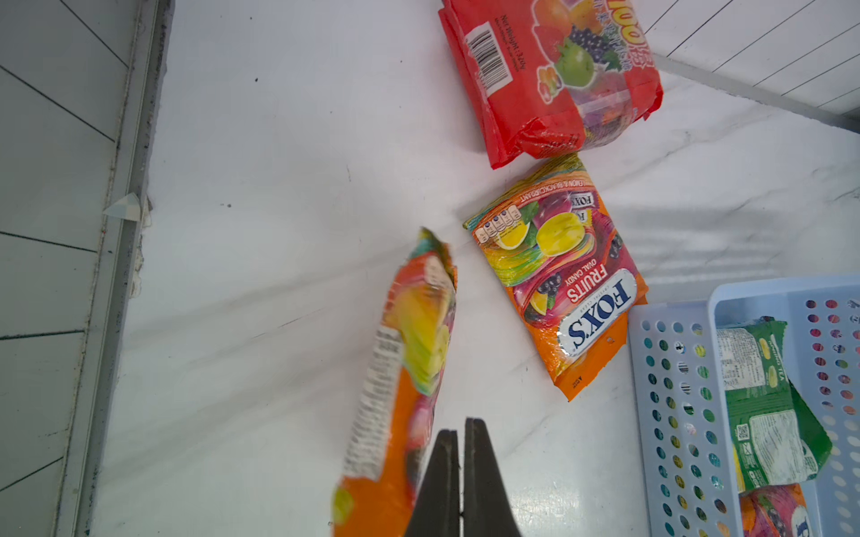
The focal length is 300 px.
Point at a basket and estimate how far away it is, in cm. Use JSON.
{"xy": [688, 457], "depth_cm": 23.8}
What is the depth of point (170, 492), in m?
0.19
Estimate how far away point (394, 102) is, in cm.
24.9
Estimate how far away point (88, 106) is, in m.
0.20
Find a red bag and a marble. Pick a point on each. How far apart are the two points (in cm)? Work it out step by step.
Red bag: pixel (560, 75), depth: about 22.7 cm
Marble: pixel (318, 150), depth: about 23.0 cm
Offset across the image: about 19.0 cm
Depth offset = 23.0 - 22.7 = 0.3 cm
Distance = sqrt(offset across the image^2 + depth offset^2) = sqrt(19.0^2 + 0.3^2) = 19.0 cm
